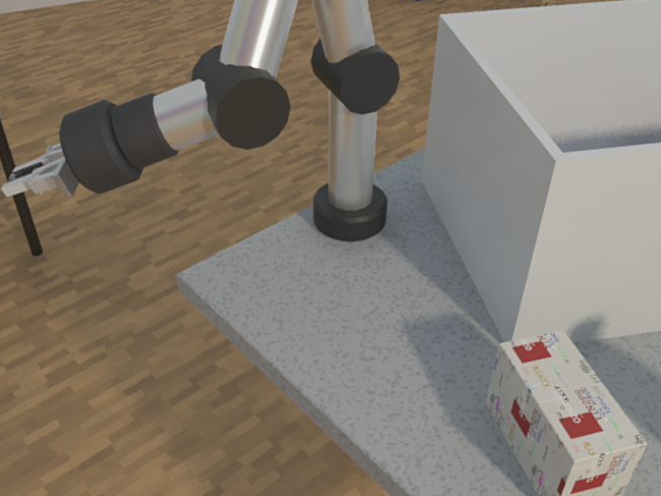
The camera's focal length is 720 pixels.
The box seen at (562, 422) sits 548 mm from the camera.
As the crow flies, pixel (298, 313) to the box seen at (562, 422) is 294 mm.
The camera is separated from pixel (298, 313) by 746 mm.
